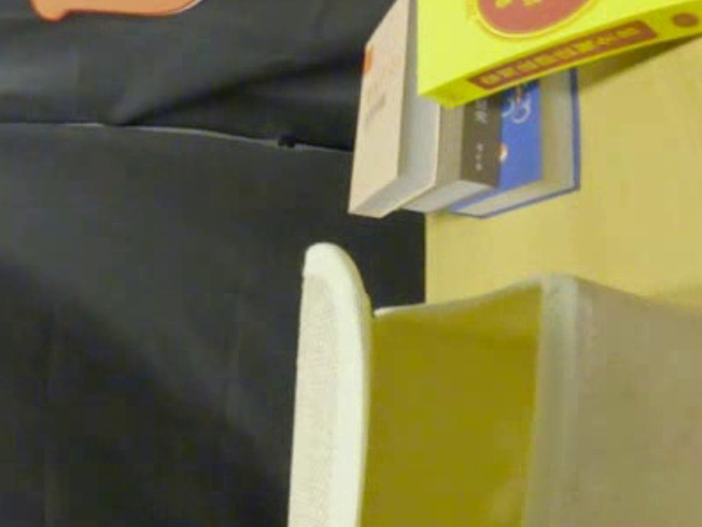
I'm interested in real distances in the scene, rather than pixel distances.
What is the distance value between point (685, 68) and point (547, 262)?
231mm

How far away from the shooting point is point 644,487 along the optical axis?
15.9cm

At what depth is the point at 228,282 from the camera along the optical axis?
0.989 m

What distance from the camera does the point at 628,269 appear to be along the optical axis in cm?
37.6

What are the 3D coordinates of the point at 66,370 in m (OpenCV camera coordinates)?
(-0.515, 0.201, 0.923)

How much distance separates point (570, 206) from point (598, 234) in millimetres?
49

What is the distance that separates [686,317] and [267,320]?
0.852 meters

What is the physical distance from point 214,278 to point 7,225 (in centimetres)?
43.7

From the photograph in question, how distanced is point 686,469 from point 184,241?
0.933m

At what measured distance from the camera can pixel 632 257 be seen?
37.4cm

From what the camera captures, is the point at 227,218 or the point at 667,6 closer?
the point at 667,6

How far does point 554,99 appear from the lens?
43.8 centimetres

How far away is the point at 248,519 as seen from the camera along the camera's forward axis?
2.989 ft

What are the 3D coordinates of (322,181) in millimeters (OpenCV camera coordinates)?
(-51, -175, 1040)

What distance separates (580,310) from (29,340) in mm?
1013

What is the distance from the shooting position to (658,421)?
0.544 feet

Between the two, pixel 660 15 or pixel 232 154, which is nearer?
pixel 660 15

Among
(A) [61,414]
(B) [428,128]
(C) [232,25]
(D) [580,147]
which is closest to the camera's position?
(D) [580,147]

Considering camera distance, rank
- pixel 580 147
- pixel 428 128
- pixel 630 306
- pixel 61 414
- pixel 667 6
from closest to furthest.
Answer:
pixel 630 306 → pixel 667 6 → pixel 580 147 → pixel 428 128 → pixel 61 414

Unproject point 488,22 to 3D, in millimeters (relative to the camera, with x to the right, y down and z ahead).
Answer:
(111, -235, 422)

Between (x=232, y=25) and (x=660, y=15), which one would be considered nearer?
(x=660, y=15)

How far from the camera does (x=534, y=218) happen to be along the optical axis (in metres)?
0.498

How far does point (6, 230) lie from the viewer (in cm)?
95.3
